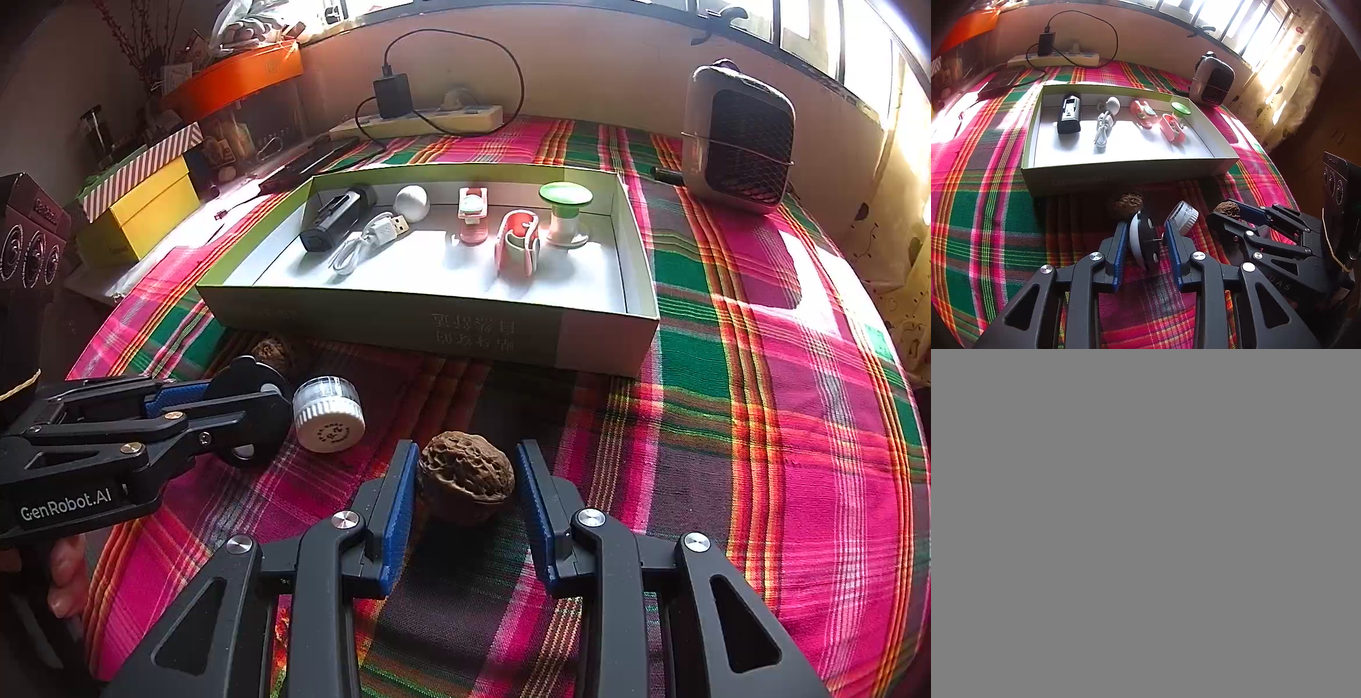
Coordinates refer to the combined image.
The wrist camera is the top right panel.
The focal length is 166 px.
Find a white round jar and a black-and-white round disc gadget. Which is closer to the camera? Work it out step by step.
White round jar: pixel (1183, 216), depth ≈ 12.8 cm
Black-and-white round disc gadget: pixel (1143, 241), depth ≈ 10.1 cm
Comparison: 10.1 < 12.8
Closer to the camera: black-and-white round disc gadget
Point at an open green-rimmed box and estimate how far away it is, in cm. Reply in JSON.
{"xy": [1119, 172], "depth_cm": 13.0}
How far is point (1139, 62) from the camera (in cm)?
46.3
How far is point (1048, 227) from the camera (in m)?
0.109
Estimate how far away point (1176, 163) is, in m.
0.149
